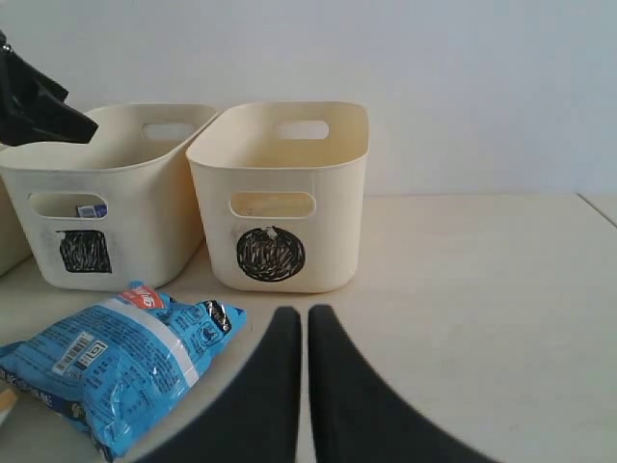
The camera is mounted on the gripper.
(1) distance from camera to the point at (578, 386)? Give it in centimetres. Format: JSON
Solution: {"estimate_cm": 37.2}
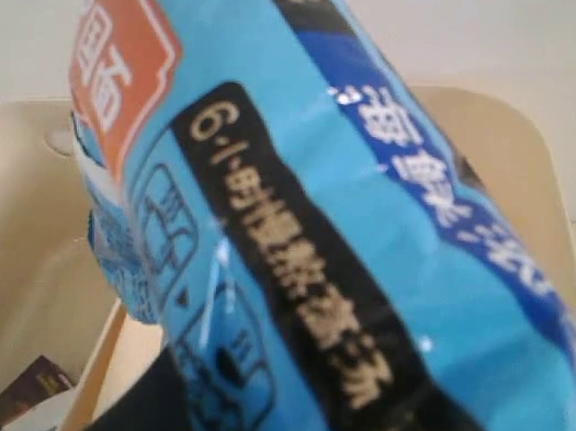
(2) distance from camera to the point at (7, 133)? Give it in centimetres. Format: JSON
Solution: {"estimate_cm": 35.9}
